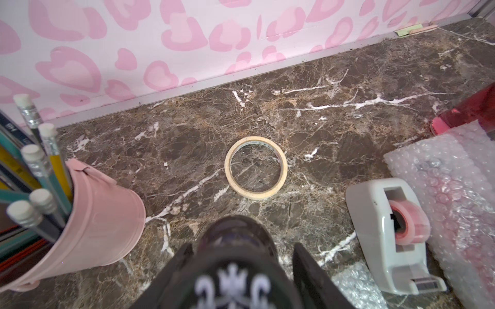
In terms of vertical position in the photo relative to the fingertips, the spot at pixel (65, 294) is further down.
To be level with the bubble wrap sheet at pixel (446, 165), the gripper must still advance 11.1 centimetres.
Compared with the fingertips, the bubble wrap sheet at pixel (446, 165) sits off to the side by 23.7 centimetres to the right.
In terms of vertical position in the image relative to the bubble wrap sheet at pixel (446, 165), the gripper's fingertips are further down.
